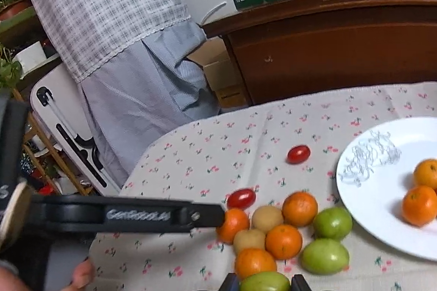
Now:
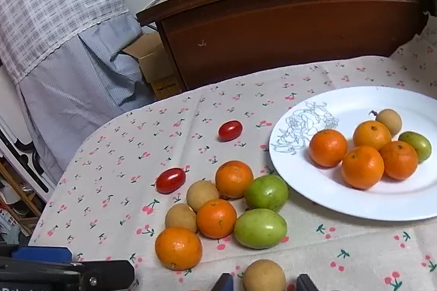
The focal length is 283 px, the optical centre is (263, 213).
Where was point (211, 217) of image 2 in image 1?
[280, 241]
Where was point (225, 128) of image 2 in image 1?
[294, 152]
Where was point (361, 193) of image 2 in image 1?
[416, 230]
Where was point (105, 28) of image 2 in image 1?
[168, 35]
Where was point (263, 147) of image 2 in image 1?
[330, 174]
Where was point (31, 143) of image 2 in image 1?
[92, 140]
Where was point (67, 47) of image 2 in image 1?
[131, 52]
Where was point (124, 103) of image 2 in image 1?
[188, 108]
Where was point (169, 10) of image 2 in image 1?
[236, 25]
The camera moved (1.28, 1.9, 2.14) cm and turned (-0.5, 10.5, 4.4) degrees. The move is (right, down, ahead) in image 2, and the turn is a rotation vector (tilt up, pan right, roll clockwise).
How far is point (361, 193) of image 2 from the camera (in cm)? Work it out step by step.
Match in image 1: (416, 230)
Lens distortion: too large to triangulate
Depth by eye ≈ 20.0 cm
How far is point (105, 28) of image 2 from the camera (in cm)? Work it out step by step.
Match in image 1: (168, 35)
Lens distortion: too large to triangulate
Depth by eye ≈ 49.0 cm
